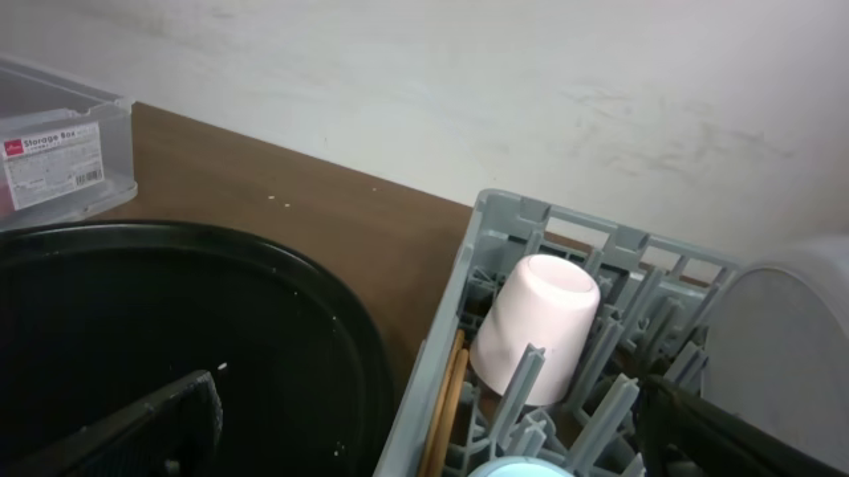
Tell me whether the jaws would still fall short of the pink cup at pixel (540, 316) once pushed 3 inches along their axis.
Yes
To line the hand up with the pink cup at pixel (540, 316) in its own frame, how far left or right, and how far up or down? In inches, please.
Right by 2.9 inches and down by 3.4 inches
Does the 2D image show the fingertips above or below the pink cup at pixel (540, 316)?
Below
